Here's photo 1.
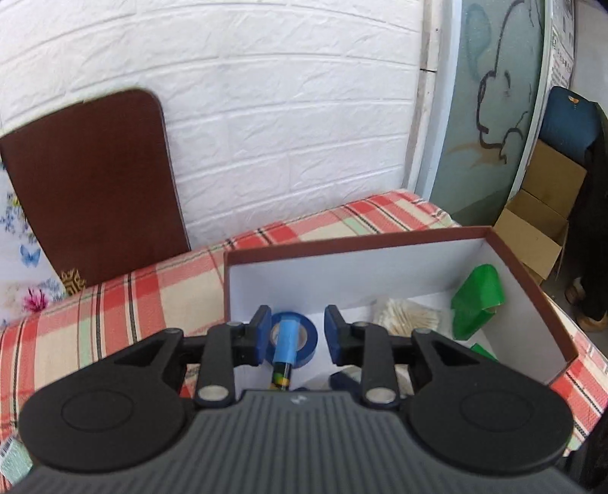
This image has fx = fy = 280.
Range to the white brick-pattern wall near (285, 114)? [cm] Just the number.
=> 38.4
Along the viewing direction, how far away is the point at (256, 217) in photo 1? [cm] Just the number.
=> 45.9
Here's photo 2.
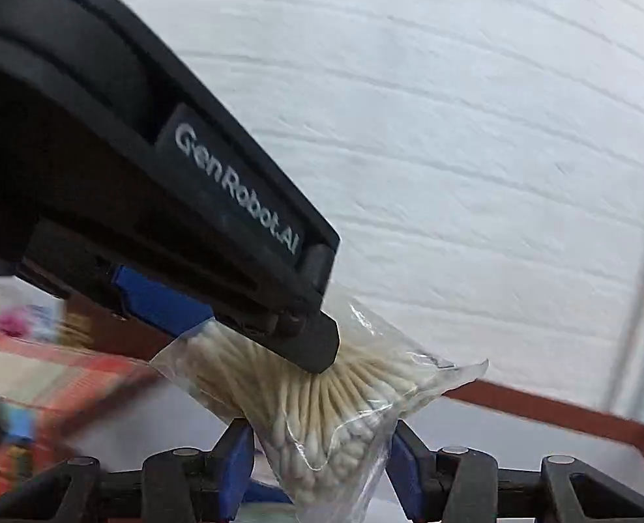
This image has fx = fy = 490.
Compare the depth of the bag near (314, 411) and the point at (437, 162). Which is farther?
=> point at (437, 162)
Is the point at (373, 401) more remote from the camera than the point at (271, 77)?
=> No
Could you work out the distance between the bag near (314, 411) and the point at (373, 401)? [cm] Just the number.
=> 1.7
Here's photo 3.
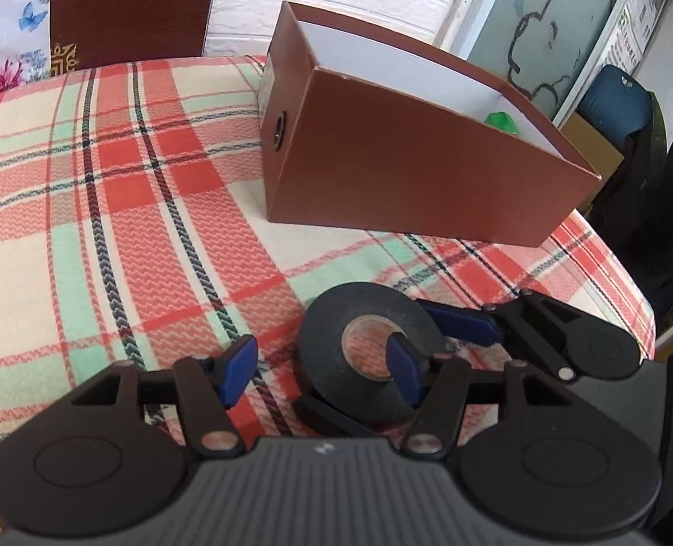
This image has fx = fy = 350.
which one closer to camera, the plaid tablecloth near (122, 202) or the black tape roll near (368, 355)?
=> black tape roll
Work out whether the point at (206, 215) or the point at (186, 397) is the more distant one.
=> point at (206, 215)
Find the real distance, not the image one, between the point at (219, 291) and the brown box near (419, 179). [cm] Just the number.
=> 13.5
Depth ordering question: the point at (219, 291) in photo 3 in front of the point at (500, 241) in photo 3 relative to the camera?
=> Yes
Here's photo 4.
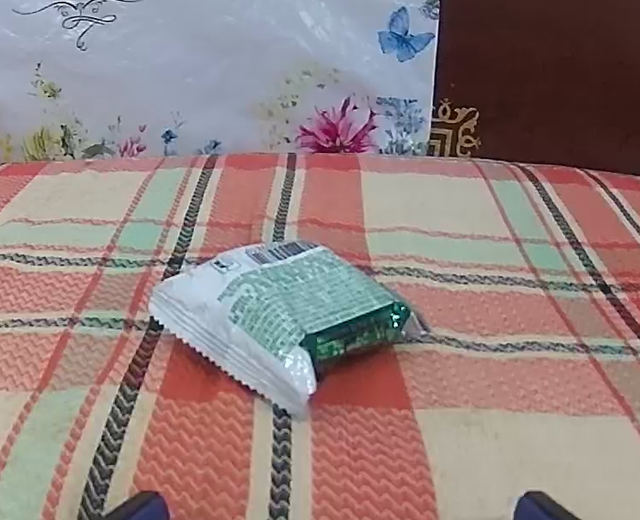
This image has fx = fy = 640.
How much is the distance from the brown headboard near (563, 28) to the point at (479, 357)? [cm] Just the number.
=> 29.8
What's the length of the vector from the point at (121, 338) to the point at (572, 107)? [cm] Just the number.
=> 36.3
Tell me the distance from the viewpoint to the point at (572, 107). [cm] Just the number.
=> 43.6
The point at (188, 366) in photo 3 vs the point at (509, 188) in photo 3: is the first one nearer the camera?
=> Yes
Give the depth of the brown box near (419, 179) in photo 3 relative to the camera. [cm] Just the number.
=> 20.6
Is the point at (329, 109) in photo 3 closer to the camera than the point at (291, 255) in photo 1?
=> Yes
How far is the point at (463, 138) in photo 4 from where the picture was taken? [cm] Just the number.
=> 44.5
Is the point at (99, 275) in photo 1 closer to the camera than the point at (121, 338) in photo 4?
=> No
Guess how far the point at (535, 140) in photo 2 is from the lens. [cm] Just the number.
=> 51.8
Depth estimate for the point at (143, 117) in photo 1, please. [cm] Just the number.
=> 26.5
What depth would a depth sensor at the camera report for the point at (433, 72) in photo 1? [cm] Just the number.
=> 45.3
